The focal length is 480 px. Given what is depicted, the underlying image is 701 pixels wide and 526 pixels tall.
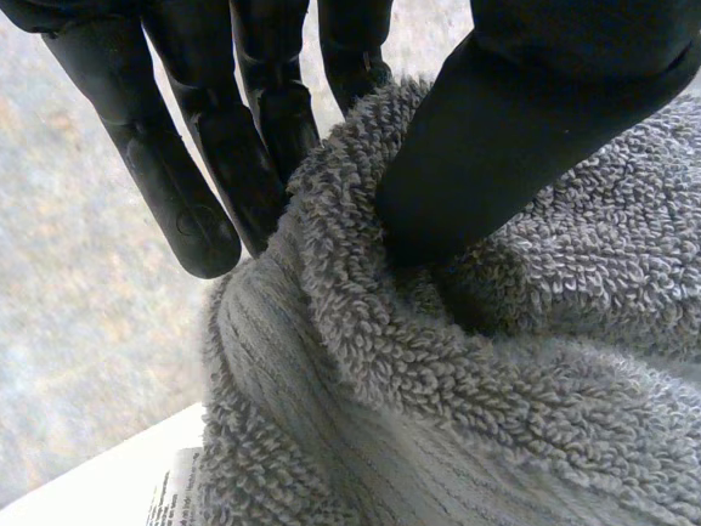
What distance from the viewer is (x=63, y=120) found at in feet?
1.905

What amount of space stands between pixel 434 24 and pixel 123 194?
53.8 cm

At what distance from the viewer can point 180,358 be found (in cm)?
65.4

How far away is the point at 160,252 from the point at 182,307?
8.2cm

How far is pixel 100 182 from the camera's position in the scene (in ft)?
1.972

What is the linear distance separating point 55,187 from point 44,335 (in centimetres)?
18.8

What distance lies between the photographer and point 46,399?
1.960 ft

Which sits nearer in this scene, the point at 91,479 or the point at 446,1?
the point at 91,479

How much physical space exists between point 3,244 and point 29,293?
6.6cm

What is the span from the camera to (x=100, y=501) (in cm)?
53.0

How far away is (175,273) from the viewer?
25.35 inches

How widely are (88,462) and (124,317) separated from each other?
0.650ft

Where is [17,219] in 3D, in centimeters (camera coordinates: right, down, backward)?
(-40.8, -5.4, -57.0)

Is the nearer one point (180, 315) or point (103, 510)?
point (103, 510)

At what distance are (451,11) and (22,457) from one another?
2.927ft

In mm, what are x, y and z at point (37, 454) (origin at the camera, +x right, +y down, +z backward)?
(-405, 248, -597)

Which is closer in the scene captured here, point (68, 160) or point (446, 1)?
point (68, 160)

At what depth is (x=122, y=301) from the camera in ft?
2.038

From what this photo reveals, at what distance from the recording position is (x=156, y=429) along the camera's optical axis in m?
0.636

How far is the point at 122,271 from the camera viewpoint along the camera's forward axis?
0.618m

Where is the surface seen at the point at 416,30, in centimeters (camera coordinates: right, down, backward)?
(10.2, -36.3, -75.0)
